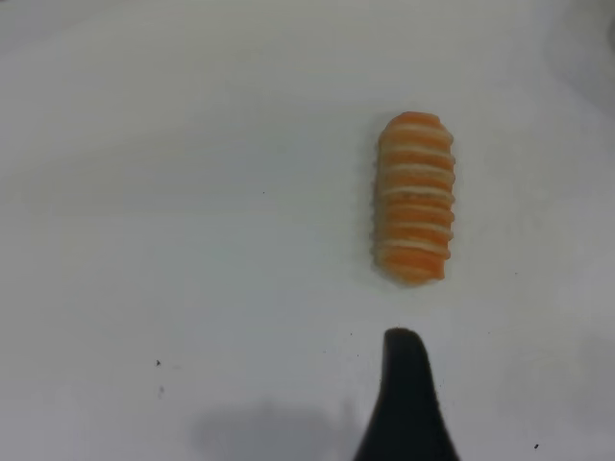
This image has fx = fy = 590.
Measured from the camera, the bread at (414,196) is 0.467 metres away.
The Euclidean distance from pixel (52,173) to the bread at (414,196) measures 0.306 metres.
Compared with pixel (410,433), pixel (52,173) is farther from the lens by 0.418 metres.
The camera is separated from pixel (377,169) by 0.515 metres.
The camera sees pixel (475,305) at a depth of 0.482 metres.
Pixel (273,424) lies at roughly 0.450 metres from the camera.
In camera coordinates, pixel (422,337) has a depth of 0.473 metres.
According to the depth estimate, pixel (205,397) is 0.455 metres from the camera.
